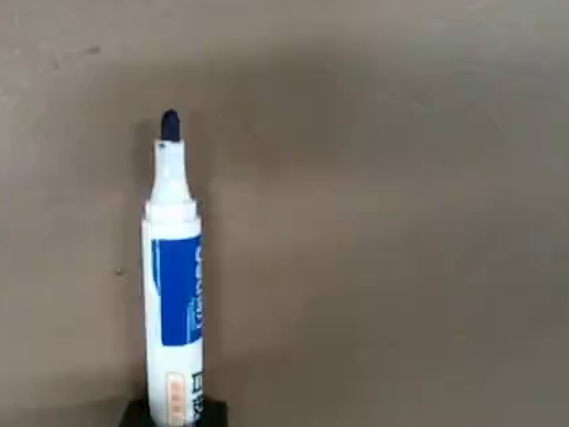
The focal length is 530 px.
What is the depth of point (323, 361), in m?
0.152
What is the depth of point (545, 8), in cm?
12.9
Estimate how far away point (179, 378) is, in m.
0.132
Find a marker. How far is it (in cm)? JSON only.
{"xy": [170, 224], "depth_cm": 12.1}
